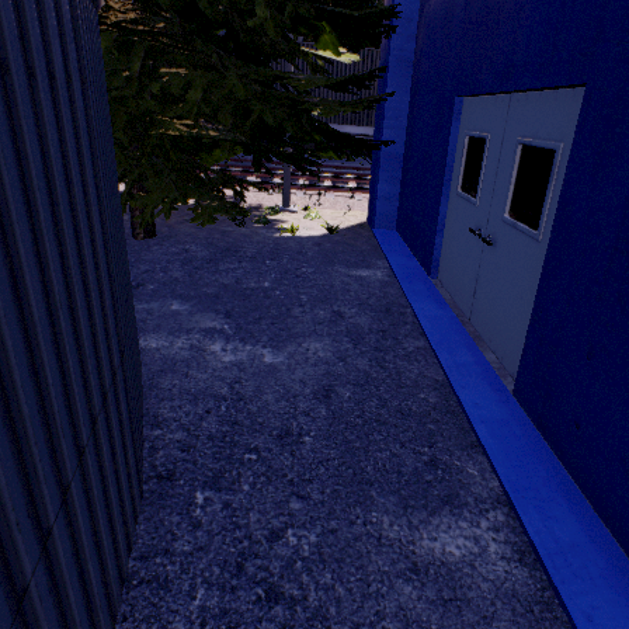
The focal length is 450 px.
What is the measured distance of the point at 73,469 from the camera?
67.8 inches

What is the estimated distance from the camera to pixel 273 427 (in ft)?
11.5

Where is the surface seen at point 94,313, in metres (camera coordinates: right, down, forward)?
(-0.92, -0.01, 2.02)

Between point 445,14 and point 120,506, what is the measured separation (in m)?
6.94

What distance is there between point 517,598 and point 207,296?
4.55m

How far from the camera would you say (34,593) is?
54.7 inches

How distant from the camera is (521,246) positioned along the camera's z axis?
3.92 meters

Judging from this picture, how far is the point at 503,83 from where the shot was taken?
4.12 m

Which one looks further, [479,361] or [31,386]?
[479,361]

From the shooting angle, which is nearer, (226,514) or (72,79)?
(72,79)

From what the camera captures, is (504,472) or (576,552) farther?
(504,472)

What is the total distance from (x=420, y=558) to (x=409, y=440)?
3.21 feet

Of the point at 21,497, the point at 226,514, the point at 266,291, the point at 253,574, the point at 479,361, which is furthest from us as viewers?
the point at 266,291

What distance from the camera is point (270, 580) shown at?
2388 mm

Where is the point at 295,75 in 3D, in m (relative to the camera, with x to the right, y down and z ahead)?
(-0.23, -3.14, 5.83)

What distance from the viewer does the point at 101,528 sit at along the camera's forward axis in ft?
6.69

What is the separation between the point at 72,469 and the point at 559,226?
3237 mm

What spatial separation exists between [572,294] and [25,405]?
3075mm

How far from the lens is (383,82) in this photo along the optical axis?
26.9 ft

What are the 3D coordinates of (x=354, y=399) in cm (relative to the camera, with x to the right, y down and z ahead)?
(36, 72, 383)

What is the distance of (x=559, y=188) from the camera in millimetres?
3311

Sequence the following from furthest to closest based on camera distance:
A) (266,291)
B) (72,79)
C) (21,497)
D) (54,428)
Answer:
(266,291)
(72,79)
(54,428)
(21,497)

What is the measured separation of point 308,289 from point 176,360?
2255mm
